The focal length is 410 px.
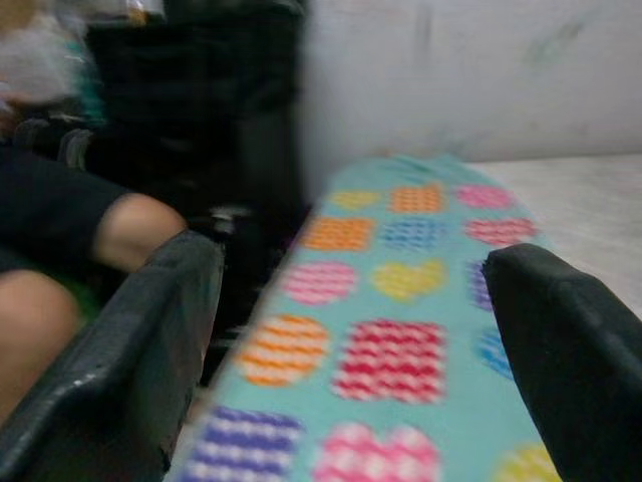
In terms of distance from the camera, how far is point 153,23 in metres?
0.83

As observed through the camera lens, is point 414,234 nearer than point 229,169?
Yes

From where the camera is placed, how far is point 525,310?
0.08 meters

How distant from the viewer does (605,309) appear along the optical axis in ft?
0.22

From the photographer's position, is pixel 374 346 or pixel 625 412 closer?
pixel 625 412

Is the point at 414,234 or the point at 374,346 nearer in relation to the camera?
the point at 374,346

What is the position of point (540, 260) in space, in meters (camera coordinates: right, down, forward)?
(0.045, 0.005, 0.085)

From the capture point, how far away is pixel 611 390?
0.197 feet

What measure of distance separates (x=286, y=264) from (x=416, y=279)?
24.0cm

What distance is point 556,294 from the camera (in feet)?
0.24

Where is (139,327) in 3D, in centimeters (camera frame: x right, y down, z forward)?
(-2.7, 1.4, 6.1)

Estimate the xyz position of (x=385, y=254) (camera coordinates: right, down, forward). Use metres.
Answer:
(0.116, 0.033, 0.754)

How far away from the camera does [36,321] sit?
1.598ft

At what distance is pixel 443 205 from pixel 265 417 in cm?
61.1

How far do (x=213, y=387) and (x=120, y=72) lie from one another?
73.0 cm

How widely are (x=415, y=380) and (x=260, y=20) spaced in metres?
0.77

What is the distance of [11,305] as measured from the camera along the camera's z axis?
0.47 m

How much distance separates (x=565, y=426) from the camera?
0.07 m

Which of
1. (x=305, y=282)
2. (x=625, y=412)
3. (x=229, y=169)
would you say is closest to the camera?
(x=625, y=412)

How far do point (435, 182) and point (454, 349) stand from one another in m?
0.58

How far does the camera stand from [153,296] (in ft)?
0.22

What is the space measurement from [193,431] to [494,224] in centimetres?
64.5

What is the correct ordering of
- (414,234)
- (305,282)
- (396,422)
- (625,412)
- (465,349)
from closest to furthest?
(625,412) < (396,422) < (465,349) < (305,282) < (414,234)
